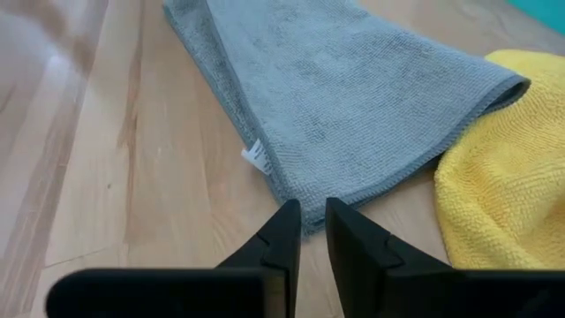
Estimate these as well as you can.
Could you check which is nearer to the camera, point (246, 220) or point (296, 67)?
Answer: Point (246, 220)
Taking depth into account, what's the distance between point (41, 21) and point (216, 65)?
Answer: 0.271 m
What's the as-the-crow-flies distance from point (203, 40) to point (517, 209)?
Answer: 0.254 m
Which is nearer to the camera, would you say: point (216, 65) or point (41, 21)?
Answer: Point (216, 65)
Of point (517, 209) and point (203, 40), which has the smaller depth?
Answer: Point (517, 209)
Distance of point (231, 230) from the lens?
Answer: 0.153 m
